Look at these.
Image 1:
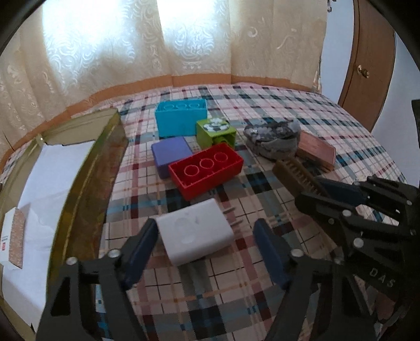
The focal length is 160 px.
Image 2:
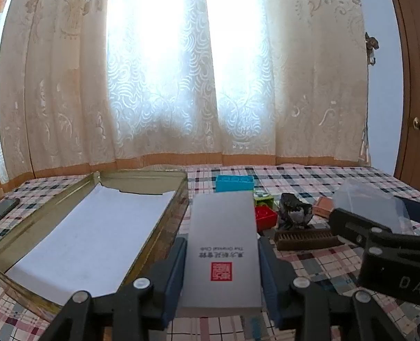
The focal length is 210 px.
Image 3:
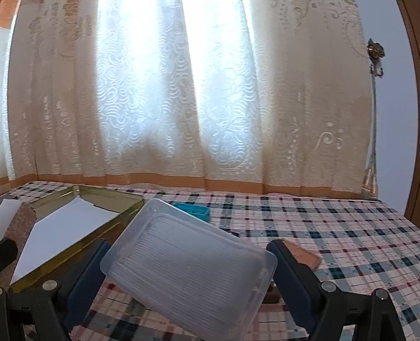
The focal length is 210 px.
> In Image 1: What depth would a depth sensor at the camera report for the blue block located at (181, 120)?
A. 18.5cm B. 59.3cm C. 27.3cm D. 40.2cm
A
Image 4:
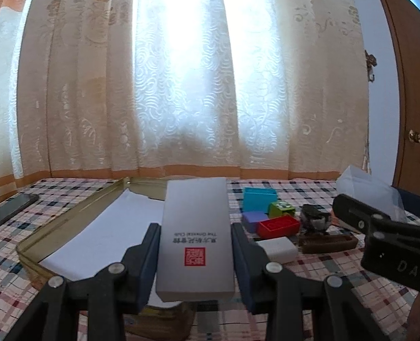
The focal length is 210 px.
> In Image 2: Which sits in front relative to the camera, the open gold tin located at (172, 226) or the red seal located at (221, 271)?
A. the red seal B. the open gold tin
A
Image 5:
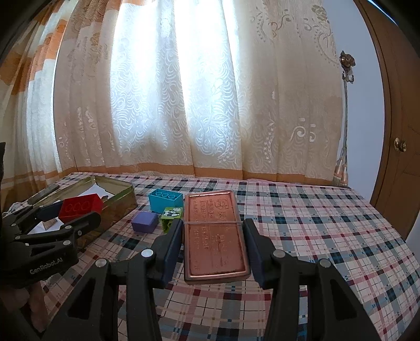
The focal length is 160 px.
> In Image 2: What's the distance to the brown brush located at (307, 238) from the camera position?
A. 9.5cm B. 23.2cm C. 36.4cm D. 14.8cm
B
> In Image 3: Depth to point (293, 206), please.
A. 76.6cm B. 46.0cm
B
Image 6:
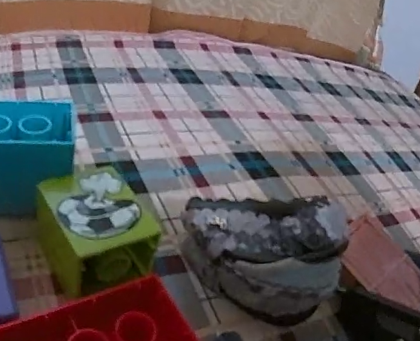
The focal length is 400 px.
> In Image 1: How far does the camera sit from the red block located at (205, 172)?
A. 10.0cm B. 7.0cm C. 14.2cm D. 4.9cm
C
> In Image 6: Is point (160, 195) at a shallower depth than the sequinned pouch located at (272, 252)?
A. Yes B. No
B
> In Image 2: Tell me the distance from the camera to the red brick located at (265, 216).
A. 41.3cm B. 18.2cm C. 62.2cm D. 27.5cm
D
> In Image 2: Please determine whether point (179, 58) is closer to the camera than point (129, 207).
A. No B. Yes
A
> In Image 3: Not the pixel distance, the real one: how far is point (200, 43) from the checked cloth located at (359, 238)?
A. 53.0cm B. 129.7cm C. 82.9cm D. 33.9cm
A
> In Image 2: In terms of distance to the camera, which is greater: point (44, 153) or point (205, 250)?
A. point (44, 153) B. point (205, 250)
A
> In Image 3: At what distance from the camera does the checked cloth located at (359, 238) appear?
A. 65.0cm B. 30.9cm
B
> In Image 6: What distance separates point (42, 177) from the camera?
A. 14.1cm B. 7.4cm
A
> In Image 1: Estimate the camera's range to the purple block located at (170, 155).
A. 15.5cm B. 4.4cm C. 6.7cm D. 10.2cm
A
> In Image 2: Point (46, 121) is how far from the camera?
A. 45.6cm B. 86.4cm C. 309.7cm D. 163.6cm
A
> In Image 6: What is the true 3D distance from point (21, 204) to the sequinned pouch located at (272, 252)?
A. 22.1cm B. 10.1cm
B
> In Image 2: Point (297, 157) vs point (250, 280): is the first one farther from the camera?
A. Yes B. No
A
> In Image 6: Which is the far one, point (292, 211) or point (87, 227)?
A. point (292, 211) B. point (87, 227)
A
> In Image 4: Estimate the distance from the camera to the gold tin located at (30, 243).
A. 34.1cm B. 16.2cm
B
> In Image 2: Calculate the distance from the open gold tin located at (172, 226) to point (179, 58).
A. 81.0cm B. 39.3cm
B
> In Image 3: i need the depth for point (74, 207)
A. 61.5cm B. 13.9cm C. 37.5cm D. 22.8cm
C
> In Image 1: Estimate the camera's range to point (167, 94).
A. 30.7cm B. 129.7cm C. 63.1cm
A
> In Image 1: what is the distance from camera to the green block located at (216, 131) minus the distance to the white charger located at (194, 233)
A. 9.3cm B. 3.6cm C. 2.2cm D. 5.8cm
D
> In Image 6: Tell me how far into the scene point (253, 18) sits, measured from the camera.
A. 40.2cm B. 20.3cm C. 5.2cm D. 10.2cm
A
